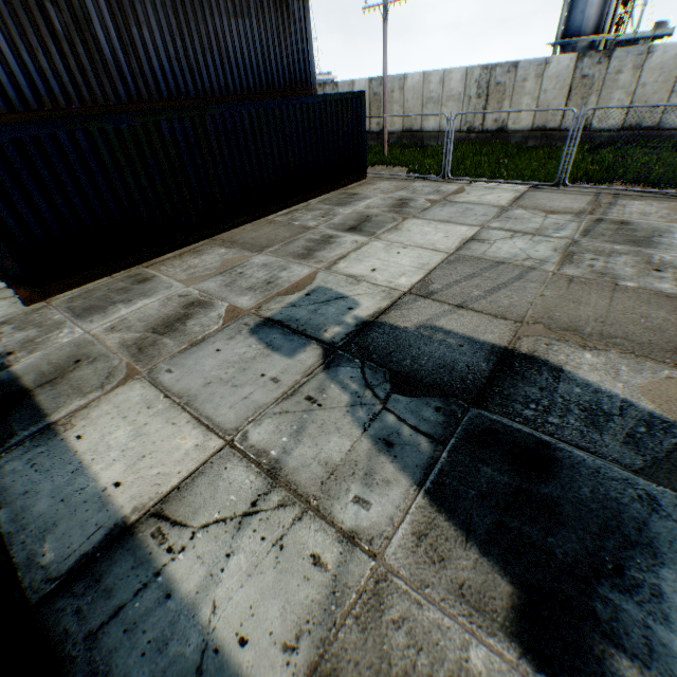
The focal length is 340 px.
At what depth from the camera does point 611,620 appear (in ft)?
7.56

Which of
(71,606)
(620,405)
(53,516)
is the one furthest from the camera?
(620,405)

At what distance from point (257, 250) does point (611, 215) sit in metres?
9.02

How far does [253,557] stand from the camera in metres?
2.79

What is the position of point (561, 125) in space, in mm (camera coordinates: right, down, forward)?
(10751, -10291, 16344)

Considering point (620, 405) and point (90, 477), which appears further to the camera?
point (620, 405)

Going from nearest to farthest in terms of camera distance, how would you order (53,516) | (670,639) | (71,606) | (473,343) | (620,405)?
(670,639)
(71,606)
(53,516)
(620,405)
(473,343)

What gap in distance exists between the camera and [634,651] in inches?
85.7

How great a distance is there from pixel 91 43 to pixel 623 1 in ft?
282

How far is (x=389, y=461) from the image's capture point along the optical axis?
3.41 m

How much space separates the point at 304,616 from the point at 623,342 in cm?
506

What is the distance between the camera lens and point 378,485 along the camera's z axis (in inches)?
127

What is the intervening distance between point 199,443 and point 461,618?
2898 millimetres

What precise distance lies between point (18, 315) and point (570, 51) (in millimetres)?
39614

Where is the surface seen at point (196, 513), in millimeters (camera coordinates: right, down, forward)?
(-1314, 1617, 3127)

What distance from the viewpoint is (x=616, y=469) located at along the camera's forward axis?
317 centimetres

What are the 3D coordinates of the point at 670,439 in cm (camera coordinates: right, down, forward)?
(330, 101, 337)

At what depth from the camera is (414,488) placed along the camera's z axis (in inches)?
125

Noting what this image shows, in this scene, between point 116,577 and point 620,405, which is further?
point 620,405

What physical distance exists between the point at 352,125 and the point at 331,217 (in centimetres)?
504

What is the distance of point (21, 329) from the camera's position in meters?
6.14

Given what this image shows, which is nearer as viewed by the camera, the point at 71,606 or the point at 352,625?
the point at 352,625

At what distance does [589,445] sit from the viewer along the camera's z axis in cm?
338
